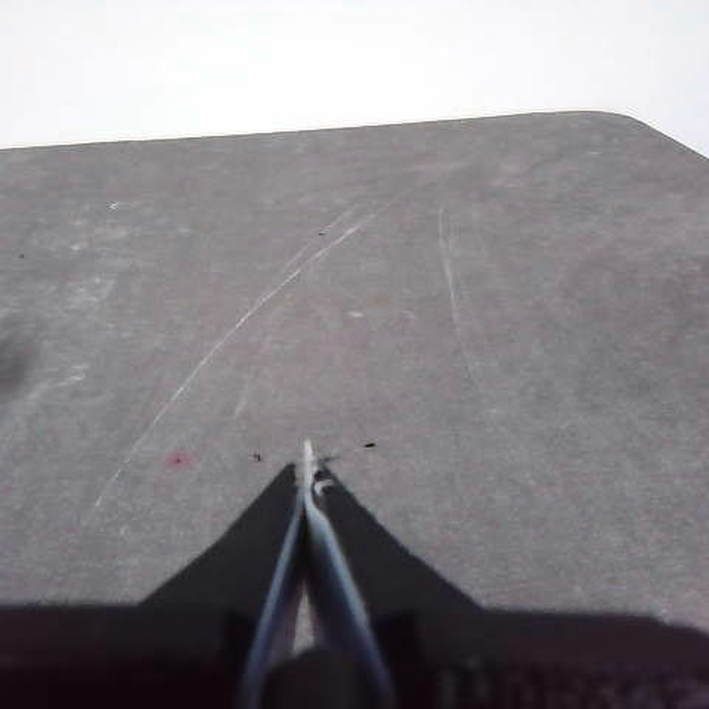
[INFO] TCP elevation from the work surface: 4.5 inches
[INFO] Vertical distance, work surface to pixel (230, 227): 0.0 inches
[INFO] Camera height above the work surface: 8.3 inches
